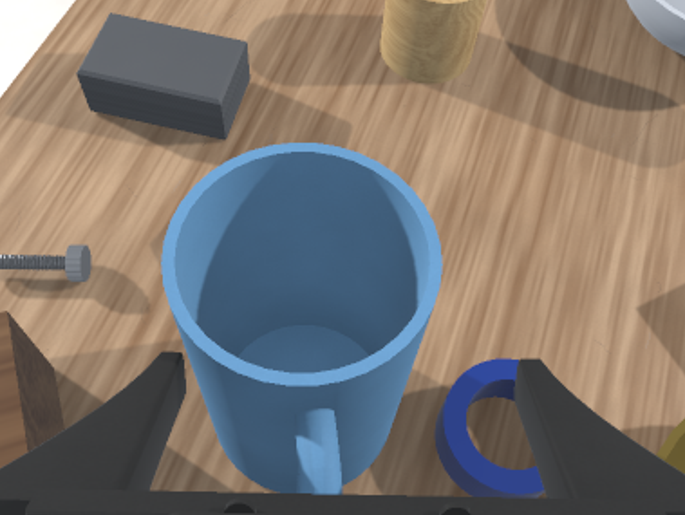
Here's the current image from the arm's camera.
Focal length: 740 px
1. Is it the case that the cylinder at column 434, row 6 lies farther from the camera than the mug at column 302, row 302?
Yes
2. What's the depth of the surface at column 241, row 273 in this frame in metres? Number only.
0.231
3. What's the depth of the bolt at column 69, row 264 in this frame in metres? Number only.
0.282
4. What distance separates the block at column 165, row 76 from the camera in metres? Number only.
0.313
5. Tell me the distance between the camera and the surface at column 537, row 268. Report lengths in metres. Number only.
0.305
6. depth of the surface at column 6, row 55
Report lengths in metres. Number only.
1.215
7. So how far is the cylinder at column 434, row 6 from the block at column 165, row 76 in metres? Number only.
0.117
